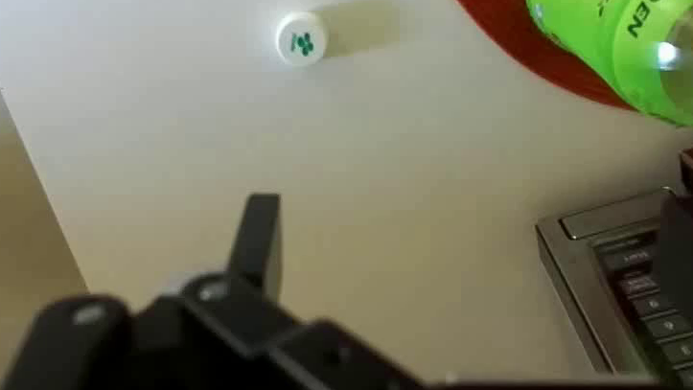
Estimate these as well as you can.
Along the camera's viewing axis, the spot at pixel (237,260) is 13.0cm out.
Depth comparison of the spot at pixel (517,17) and the spot at pixel (414,339): the farther is the spot at pixel (414,339).
Comparing the spot at pixel (182,374) and the spot at pixel (125,33), the smaller distance from the camera belongs to the spot at pixel (182,374).
The camera's distance to the spot at pixel (310,187) comes out to 44.5cm.
Measured in 3D, the distance from the spot at pixel (363,187) to the spot at pixel (310,187) is 3.4cm.
The image puts the spot at pixel (363,187) at a depth of 44.5cm.
The distance from the spot at pixel (125,33) to the spot at pixel (237,260) is 31.9cm.
